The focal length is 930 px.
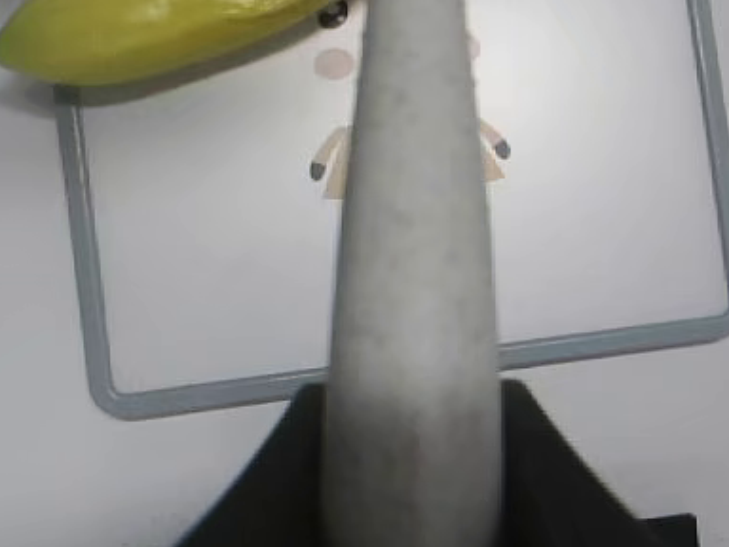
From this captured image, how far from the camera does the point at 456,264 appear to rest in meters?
0.10

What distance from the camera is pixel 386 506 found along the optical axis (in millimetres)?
88

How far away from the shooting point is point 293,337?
308 mm

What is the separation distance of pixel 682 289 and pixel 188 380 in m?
0.17

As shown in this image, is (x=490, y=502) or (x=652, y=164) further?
(x=652, y=164)

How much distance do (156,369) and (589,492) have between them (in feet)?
0.78

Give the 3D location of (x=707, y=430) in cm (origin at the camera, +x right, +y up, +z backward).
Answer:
(11.6, -5.3, -30.9)

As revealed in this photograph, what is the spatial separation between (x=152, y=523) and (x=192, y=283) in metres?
0.08

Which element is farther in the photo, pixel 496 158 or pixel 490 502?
pixel 496 158

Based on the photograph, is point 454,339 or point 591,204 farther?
point 591,204

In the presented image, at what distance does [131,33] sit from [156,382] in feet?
0.36

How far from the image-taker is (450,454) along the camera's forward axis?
89 mm

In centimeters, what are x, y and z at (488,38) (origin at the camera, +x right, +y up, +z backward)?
(4.1, 7.8, -30.8)

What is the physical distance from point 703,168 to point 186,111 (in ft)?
0.57

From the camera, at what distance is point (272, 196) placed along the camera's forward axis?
0.31 meters

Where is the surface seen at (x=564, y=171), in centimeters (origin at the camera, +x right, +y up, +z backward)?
(6.7, 3.4, -30.7)

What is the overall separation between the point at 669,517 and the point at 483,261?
24.2 cm

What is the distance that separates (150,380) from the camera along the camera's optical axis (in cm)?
31.0

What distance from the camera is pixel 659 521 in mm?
309

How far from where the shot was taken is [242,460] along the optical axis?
1.029 ft

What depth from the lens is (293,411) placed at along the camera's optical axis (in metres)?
0.11
